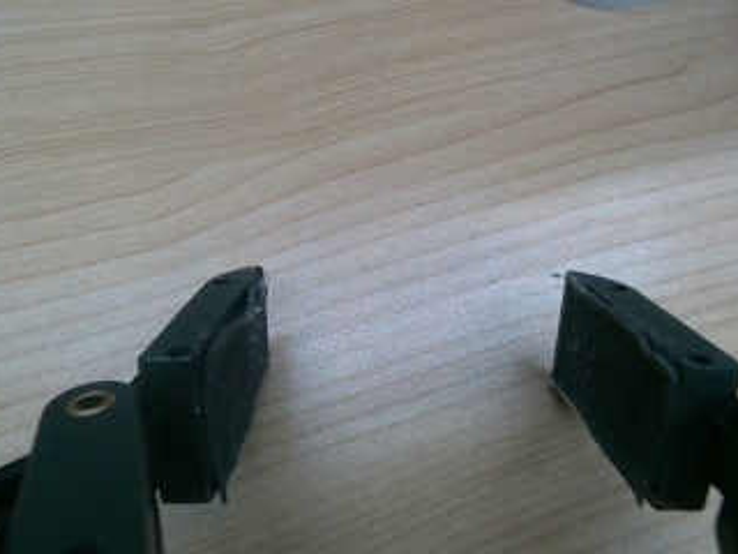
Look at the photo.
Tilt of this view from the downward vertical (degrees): 30
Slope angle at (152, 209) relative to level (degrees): 0
